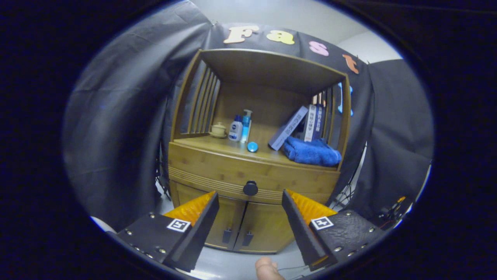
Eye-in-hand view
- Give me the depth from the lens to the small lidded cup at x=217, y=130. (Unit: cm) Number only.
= 57.8
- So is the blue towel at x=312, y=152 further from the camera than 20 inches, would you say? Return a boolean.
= False
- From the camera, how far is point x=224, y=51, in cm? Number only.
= 30.4
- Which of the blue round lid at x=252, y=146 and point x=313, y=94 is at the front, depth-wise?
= blue round lid at x=252, y=146
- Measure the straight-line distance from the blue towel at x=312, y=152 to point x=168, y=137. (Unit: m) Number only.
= 0.760
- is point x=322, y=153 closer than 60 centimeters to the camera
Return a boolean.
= True
